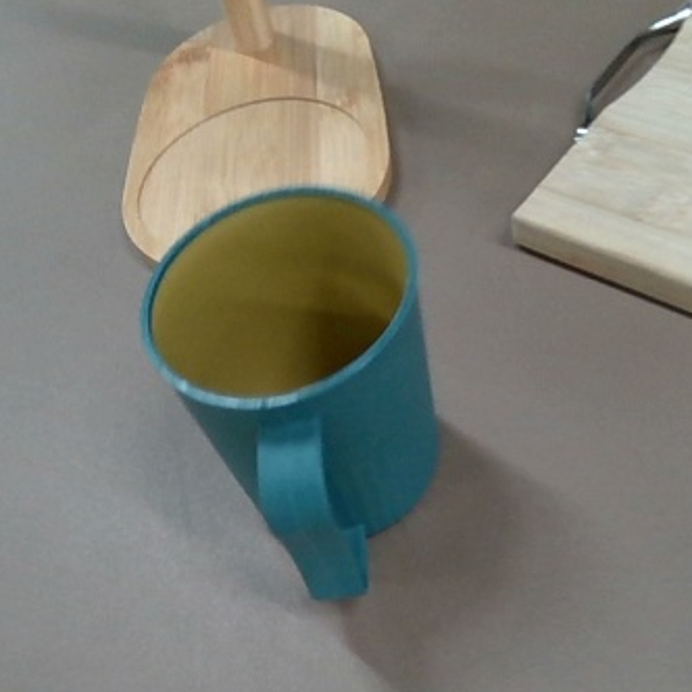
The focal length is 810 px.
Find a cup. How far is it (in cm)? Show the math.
Pixel: (282, 328)
Edges: (221, 210), (418, 499)
Apparent size = sqrt((418 - 221)^2 + (499 - 210)^2) = 350 px
Physical size ≈ 11.9 cm
Depth = focal length * physical size / apparent size = 810 * 11.9 / 350 = 27.5 cm
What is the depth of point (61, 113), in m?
0.486
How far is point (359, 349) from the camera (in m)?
0.302
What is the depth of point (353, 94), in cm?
41.8
